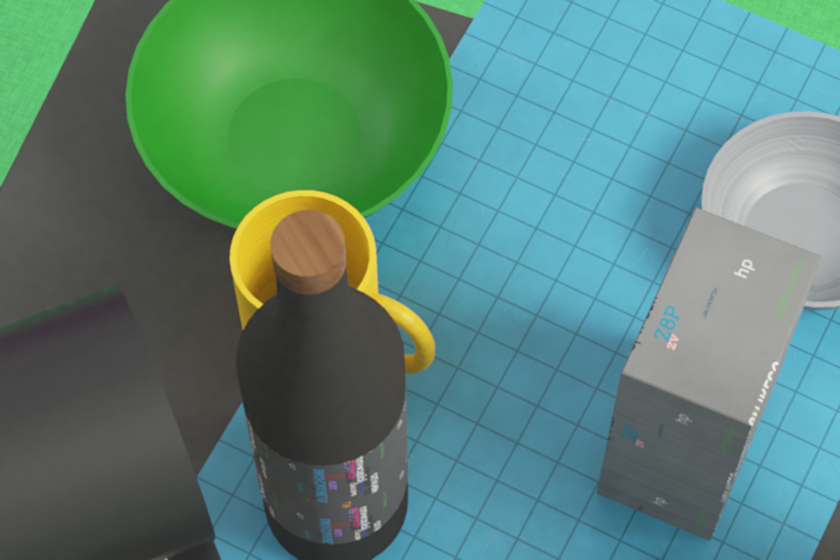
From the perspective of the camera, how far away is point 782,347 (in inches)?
39.22

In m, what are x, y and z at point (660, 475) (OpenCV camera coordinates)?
(0.120, 0.098, 1.077)

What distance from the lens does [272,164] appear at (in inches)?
48.00

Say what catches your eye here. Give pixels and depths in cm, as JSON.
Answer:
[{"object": "bottle", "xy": [325, 401], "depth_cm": 93.8}]

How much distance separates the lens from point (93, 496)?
0.795 metres

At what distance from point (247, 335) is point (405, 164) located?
260mm

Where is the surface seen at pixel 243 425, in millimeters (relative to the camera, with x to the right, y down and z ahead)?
(-95, 78, 1154)

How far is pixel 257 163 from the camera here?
1220 millimetres

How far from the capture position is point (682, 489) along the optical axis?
1080 mm

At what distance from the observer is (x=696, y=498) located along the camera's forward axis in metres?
1.082

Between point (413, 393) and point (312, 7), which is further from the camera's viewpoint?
point (312, 7)

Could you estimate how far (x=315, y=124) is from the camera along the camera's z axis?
4.037 feet

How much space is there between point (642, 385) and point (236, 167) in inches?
12.82

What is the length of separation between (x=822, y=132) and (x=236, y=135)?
1.084ft

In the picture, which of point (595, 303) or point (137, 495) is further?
point (595, 303)

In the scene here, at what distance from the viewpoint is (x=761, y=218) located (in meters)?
1.203

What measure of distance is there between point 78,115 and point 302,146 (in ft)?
0.433

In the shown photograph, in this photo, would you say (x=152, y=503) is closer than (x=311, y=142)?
Yes
